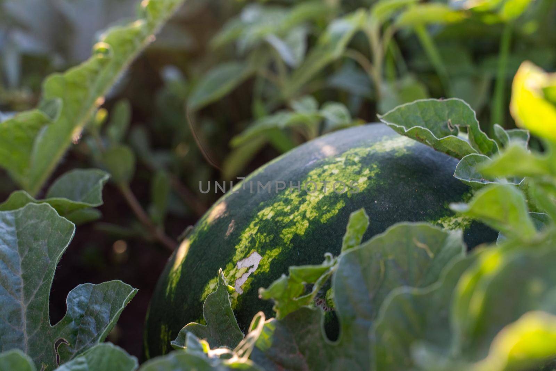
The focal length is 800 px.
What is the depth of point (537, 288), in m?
0.385
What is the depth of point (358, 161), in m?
0.631
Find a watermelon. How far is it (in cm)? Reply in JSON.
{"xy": [302, 221], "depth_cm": 59.6}
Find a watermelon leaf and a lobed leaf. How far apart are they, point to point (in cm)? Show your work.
Watermelon leaf: pixel (441, 126), depth ≈ 58.8 cm
Lobed leaf: pixel (500, 209), depth ≈ 43.5 cm
Gap in the image plane ≈ 5.7 cm
Depth gap = 58.8 − 43.5 = 15.3 cm
Distance = √(gap in the image plane² + depth gap²) = √(5.7² + 15.3²) = 16.3 cm
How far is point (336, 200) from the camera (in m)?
0.599
